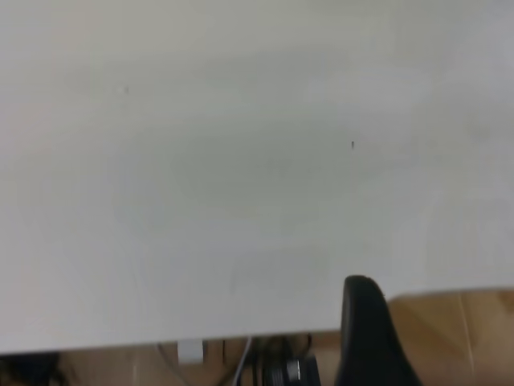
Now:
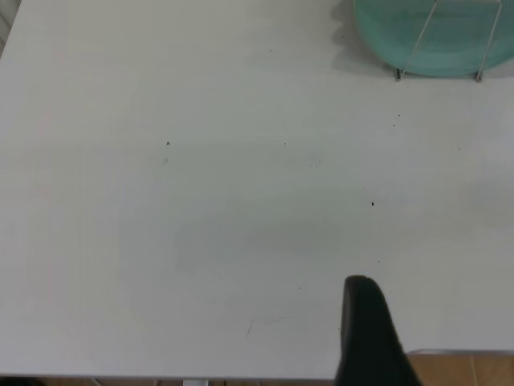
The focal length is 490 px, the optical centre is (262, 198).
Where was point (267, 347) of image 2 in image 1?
[254, 304]
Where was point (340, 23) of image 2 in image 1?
out of view
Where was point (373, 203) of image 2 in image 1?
[352, 144]
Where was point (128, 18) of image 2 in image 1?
out of view
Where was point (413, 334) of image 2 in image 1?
[399, 278]
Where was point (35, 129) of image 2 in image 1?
out of view
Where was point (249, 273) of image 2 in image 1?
[230, 230]
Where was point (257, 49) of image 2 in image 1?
out of view
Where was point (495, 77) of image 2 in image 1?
out of view
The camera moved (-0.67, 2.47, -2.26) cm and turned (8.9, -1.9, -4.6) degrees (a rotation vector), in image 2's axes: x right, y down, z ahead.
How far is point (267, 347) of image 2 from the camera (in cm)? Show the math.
Same point in image 1: (254, 304)
Lens distortion: small
Without the rotation = (254, 304) rotated by (-8.9, 1.9, 4.6) degrees = (258, 387)
Shift in y = 387 − 347 = 40 px
Pixels from centre = 387 − 198 = 189 px
Depth = (focal length × move down − pixels from centre × move ahead) ÷ shift = (490 × 2.47 − 189 × (-2.26)) ÷ 40 = (1210.3 − (-427.14)) ÷ 40 = 1637.44 ÷ 40 = 40.9 cm
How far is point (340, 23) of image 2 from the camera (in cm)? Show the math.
Same point in image 1: out of view, so can't triangulate
Depth by eye ≈ 56.8 cm
